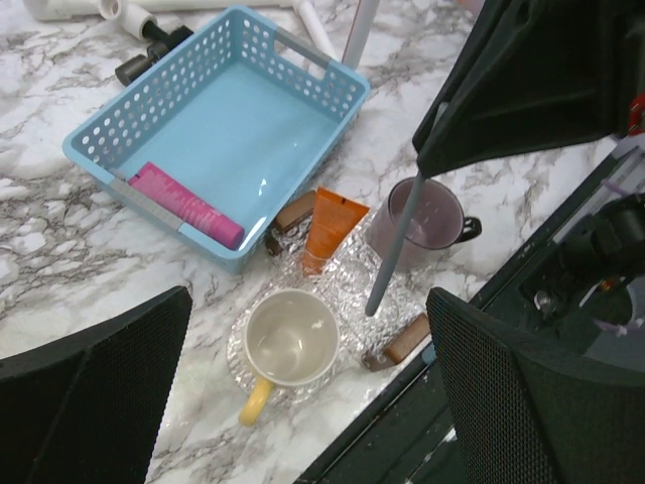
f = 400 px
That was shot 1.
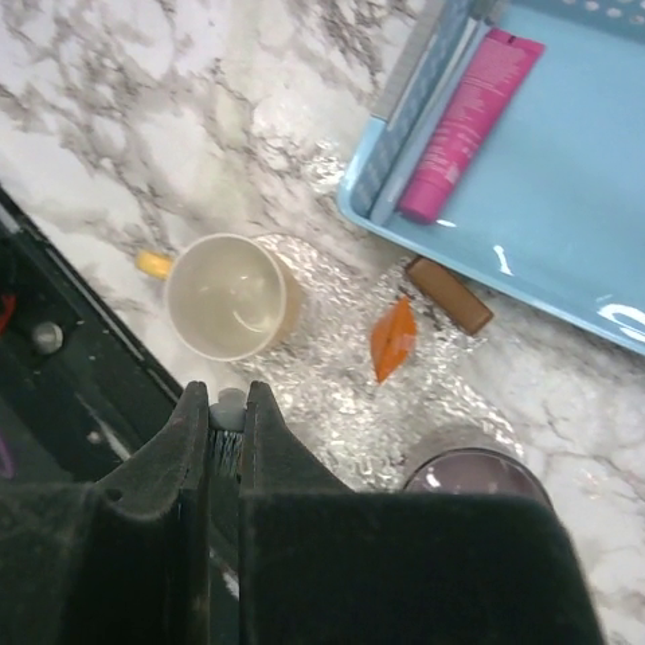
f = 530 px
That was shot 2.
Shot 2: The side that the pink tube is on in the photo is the right.
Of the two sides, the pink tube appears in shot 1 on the left.
